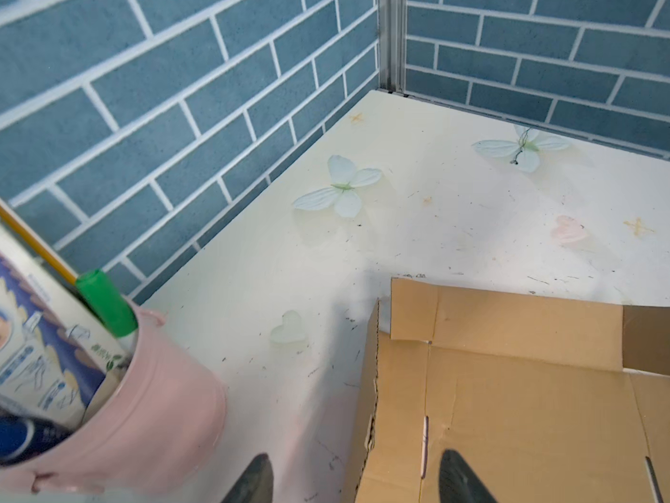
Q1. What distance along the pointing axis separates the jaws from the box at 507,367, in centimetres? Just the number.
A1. 14.3

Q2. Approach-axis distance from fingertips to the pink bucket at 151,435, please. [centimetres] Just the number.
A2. 7.3

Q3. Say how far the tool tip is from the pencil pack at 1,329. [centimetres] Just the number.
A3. 17.0

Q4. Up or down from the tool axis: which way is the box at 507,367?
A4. down

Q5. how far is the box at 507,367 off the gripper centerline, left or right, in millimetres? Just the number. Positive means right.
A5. +130

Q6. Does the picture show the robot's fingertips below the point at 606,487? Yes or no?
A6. No.

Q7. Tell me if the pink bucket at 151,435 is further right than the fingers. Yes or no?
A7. No.

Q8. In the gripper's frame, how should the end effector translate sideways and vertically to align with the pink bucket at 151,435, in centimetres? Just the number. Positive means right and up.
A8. [-11.9, -7.6]

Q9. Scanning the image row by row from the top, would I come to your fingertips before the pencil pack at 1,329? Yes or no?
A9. No.

